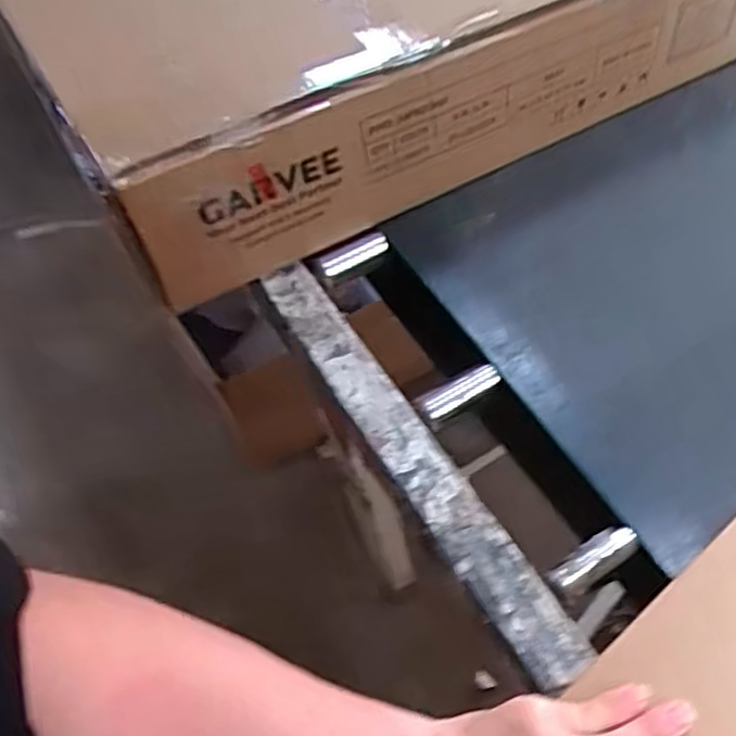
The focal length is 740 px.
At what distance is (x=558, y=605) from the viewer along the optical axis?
558mm

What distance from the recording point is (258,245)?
0.731 meters

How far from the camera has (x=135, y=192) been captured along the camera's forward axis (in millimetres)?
633

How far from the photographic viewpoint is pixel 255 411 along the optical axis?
57.79 inches

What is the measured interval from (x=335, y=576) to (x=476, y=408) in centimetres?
88.2

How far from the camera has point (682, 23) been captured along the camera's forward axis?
779mm

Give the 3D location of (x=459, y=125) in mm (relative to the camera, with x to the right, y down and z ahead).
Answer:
(94, -237, 741)

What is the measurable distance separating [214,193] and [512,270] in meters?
0.270

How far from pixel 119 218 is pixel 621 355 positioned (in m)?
0.435

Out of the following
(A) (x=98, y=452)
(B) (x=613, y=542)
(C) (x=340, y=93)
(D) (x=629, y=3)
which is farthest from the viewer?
(A) (x=98, y=452)

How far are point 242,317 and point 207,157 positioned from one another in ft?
3.055

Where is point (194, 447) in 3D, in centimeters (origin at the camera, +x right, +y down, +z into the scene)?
(-33.3, 16.5, 159.9)

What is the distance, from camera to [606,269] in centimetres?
68.3

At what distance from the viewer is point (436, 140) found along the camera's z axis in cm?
74.3

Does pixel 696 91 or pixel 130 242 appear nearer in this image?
pixel 130 242

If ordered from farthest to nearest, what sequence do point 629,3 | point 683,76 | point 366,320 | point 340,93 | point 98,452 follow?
point 98,452, point 366,320, point 683,76, point 629,3, point 340,93

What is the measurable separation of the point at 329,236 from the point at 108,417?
1.092 metres

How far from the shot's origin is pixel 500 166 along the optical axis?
2.653 ft

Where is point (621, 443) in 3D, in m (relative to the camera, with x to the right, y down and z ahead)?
(0.231, 0.068, 0.645)

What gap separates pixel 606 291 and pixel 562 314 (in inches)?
1.85

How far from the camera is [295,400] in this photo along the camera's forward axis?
140.5 cm

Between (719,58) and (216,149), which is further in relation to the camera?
(719,58)
